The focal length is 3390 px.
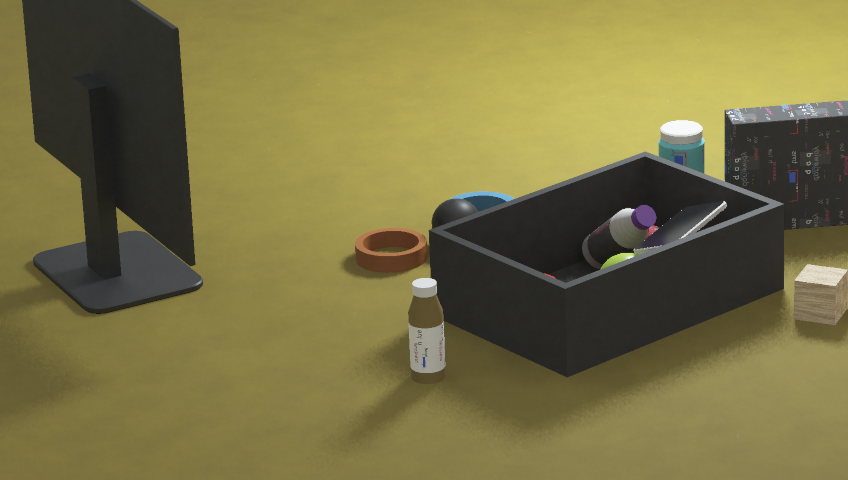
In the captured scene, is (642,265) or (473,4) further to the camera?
(473,4)

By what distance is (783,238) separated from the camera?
438.0 centimetres

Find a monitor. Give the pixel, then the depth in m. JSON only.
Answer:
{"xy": [114, 147], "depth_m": 4.428}

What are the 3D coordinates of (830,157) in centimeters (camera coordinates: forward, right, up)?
(455.2, 54.7, 11.1)

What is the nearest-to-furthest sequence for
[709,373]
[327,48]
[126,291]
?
[709,373]
[126,291]
[327,48]

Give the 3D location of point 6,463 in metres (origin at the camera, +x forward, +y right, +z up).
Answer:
(4.032, -0.497, -0.266)

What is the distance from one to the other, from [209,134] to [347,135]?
0.676 feet

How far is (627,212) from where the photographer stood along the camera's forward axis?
4399mm

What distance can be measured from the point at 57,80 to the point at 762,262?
983 mm

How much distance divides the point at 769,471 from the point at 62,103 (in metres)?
1.182

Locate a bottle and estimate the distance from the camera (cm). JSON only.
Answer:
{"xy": [426, 333], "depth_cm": 416.0}

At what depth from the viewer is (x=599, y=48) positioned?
527.4cm

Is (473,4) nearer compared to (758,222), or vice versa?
(758,222)

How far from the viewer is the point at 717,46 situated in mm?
5261

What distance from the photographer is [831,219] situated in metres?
4.588

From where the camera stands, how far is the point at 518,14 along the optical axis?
5.435 meters

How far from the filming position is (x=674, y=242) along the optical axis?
4260 millimetres

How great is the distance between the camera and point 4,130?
5.047 metres

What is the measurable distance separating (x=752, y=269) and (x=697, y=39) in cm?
100.0
